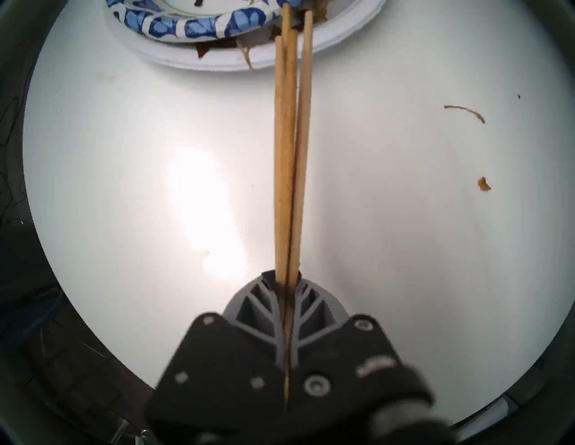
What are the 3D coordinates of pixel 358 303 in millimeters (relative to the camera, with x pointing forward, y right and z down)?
(171, 59, 69)

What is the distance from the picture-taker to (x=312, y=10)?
0.14 metres

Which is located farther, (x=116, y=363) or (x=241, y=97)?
(x=116, y=363)

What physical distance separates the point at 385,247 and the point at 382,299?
4.4 centimetres

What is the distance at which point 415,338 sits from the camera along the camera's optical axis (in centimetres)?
17.4

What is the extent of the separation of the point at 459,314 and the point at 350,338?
7.17 inches

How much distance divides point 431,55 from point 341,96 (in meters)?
0.10

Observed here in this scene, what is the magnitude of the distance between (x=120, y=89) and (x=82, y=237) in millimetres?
131

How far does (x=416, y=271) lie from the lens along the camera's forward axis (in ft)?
0.56

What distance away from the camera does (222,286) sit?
0.553 feet

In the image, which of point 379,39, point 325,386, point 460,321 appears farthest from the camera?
point 460,321

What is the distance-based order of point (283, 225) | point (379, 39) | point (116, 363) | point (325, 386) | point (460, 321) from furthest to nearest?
point (116, 363) > point (460, 321) > point (379, 39) > point (283, 225) > point (325, 386)

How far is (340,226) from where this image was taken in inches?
6.51

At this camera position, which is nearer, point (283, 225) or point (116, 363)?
point (283, 225)

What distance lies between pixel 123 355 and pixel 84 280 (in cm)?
7.9

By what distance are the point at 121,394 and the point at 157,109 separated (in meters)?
1.59

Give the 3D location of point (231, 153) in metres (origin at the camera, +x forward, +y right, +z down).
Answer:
(0.160, -0.040, -0.048)

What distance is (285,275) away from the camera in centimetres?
11.0

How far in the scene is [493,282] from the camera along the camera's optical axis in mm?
172

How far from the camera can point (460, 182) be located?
16.4 centimetres

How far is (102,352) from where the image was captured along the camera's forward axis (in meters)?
0.93

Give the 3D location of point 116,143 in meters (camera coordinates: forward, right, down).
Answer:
(0.158, -0.136, -0.060)
